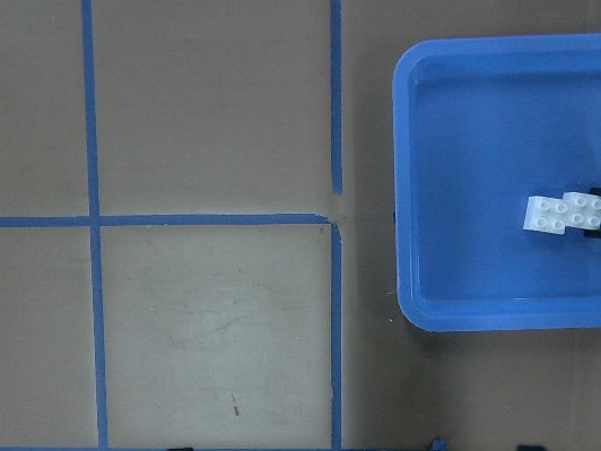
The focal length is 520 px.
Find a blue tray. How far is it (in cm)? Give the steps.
Pixel: (506, 120)
Opposite edges: (533, 36), (540, 327)
Size in pixels = √((540 − 533)² + (327 − 36)²) = 291 px
True size ≈ 26.2 cm
Distance = focal length × true size ÷ size in pixels = 520 × 26.2 ÷ 291 = 46.8 cm
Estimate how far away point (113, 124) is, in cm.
51.4
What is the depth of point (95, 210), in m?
0.52
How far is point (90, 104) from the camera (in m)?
0.51
